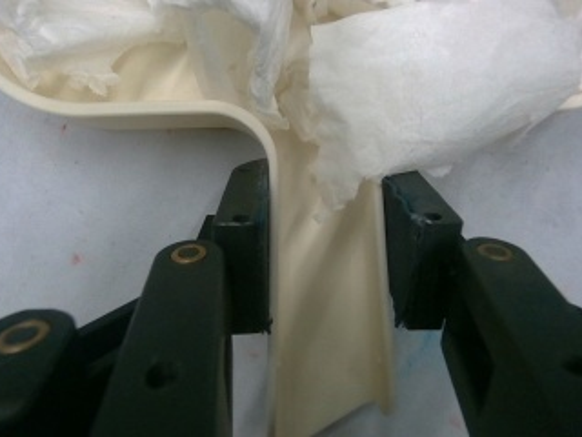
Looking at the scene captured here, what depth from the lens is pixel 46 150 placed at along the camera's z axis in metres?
0.114

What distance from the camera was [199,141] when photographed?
0.112 metres

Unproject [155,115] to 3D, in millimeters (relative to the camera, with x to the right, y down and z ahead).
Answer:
(-29, -22, 86)

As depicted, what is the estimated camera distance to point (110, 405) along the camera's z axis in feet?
0.132

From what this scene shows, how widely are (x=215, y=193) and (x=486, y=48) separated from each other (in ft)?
0.242

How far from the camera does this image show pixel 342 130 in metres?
0.079

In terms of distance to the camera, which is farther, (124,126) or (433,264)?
(124,126)

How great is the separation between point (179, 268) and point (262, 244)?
15mm

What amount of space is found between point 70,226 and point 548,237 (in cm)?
13.4

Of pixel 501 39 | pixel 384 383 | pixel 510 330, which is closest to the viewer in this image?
pixel 510 330

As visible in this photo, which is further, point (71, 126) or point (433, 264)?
point (71, 126)

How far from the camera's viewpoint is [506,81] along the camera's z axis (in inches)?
2.92

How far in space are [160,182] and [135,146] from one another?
13 mm

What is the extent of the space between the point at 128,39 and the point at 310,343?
83mm

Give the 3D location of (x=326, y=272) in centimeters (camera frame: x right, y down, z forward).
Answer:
(0.9, 1.3, 9.6)

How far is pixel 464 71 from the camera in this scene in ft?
0.245

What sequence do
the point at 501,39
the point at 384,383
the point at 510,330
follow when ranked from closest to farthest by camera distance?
the point at 510,330, the point at 501,39, the point at 384,383

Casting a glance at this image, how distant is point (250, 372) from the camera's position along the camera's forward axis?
107 millimetres

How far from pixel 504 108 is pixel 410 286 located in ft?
0.131

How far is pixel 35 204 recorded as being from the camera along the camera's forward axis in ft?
0.369

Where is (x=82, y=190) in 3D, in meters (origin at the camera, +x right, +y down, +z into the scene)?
(-0.059, -0.008, 0.112)

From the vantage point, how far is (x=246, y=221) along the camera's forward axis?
2.73 inches
